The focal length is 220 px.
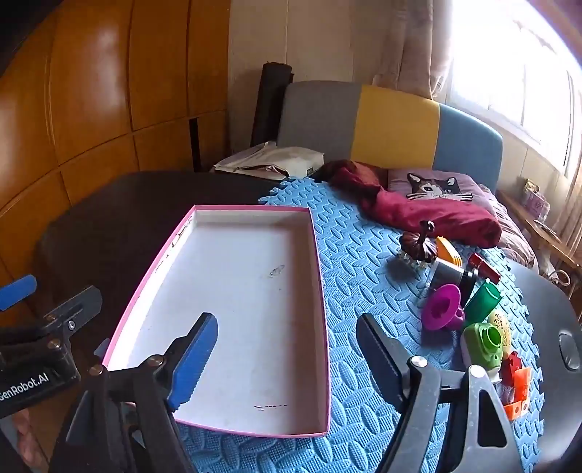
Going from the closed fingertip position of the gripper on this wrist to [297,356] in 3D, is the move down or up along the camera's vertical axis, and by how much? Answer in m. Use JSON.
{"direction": "down", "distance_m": 0.055}

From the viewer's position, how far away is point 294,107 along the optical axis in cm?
92.2

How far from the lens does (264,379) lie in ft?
0.546

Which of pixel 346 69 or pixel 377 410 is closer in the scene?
pixel 377 410

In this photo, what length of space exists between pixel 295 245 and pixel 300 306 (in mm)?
105

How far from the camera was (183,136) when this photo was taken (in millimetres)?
1008

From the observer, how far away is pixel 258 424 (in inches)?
5.29

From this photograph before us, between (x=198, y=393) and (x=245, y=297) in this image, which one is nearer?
(x=198, y=393)

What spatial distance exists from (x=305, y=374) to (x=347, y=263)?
16.3 cm

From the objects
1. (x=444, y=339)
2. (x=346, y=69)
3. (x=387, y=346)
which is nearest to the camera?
(x=387, y=346)

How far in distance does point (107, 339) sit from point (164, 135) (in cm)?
107.5

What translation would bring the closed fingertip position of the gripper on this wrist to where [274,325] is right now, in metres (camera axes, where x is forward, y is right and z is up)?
(0.080, -0.012, -0.033)

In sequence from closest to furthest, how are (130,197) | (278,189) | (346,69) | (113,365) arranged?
(113,365)
(278,189)
(130,197)
(346,69)

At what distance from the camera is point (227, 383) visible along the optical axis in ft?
0.525

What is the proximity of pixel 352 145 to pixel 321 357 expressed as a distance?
37.47 inches

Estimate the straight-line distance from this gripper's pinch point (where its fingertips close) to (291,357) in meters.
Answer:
0.078

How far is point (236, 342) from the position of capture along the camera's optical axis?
193mm

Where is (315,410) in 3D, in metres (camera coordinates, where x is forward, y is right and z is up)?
(0.146, 0.023, -0.125)

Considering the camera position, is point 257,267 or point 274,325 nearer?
point 274,325

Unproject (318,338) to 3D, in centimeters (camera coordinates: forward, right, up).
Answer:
(18.6, 2.8, -7.5)

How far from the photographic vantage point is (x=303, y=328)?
0.208 meters

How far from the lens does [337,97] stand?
0.825 metres

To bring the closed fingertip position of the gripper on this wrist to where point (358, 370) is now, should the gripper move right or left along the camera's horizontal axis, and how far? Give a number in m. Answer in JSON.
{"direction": "right", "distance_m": 0.064}

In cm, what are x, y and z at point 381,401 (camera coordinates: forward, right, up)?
(15.0, 8.3, -12.8)

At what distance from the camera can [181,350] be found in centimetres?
7.7

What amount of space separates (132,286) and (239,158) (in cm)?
67.4

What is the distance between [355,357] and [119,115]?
43.53 inches
